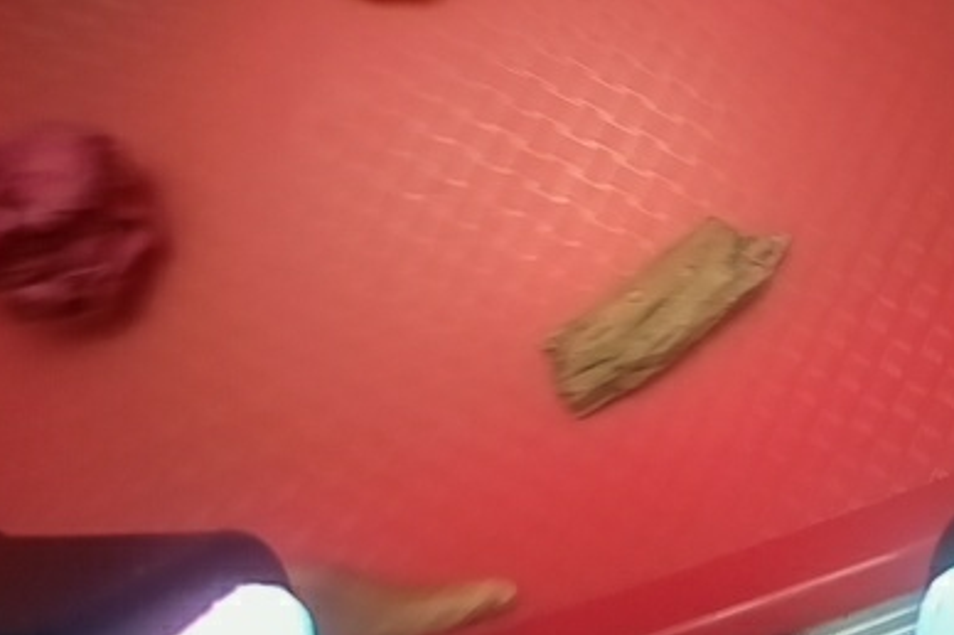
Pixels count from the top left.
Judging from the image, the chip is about 3 inches long.
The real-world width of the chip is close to 1 inch.
